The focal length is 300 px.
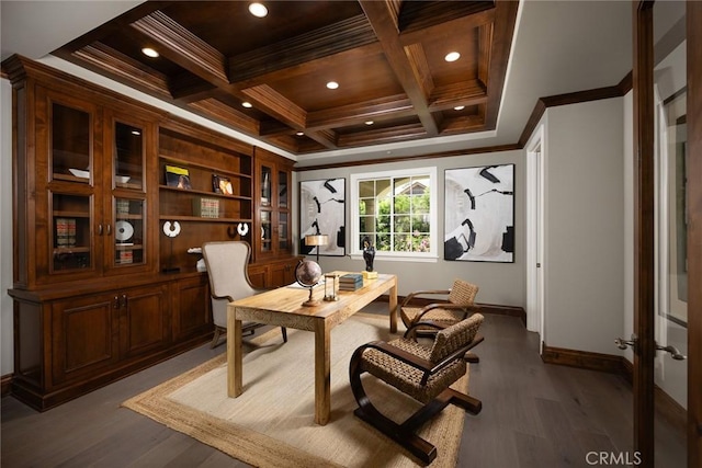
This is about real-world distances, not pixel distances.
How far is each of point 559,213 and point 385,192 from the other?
9.23ft

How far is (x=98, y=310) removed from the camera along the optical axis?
2406 mm

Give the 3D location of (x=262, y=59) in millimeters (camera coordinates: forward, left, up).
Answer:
(2457, 731, 1444)

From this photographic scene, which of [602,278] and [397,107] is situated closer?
[602,278]

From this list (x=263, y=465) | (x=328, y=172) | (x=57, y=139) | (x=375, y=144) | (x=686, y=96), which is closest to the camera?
(x=686, y=96)

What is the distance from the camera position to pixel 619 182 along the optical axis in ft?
8.44

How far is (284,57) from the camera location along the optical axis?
7.80ft

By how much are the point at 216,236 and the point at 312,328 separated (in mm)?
2702

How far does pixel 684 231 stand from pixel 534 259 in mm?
2848

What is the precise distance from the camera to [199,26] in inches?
84.4

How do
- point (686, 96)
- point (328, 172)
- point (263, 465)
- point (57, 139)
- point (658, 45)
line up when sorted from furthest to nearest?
point (328, 172)
point (57, 139)
point (263, 465)
point (658, 45)
point (686, 96)

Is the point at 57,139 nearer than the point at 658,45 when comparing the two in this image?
No

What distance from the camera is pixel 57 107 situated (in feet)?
7.56

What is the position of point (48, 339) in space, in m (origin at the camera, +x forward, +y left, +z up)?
(2.13, 2.17, -0.75)

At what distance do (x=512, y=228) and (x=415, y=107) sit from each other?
92.0 inches

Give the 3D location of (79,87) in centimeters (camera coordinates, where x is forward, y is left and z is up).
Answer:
(238, 218, 118)

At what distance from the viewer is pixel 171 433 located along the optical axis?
186 cm

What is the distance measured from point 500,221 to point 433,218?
0.97m

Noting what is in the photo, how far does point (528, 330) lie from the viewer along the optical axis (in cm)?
369

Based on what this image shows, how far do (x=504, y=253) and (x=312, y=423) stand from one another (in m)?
3.59

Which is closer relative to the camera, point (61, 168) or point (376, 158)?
point (61, 168)

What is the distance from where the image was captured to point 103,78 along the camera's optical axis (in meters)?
2.54

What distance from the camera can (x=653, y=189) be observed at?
1059 mm
